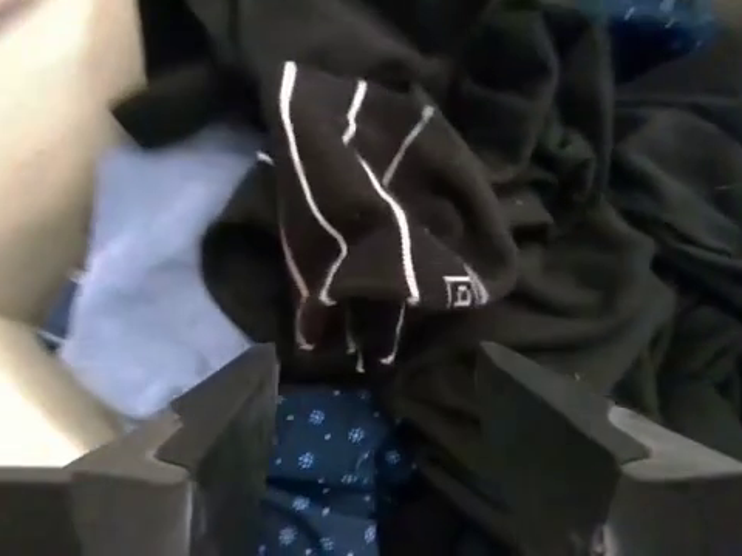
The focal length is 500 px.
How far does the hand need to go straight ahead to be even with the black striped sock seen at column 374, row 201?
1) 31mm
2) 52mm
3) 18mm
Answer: 1) 31mm
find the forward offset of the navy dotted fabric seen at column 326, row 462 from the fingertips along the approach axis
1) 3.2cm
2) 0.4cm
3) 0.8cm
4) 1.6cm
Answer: 1) 3.2cm
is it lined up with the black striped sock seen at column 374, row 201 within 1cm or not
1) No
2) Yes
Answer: 1) No
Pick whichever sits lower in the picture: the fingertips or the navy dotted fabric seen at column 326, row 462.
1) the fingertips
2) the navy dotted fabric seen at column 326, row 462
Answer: 2) the navy dotted fabric seen at column 326, row 462
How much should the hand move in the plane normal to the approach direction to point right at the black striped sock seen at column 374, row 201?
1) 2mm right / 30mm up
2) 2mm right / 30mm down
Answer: 1) 2mm right / 30mm up
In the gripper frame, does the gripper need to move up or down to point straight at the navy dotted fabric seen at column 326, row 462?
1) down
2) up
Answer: 1) down
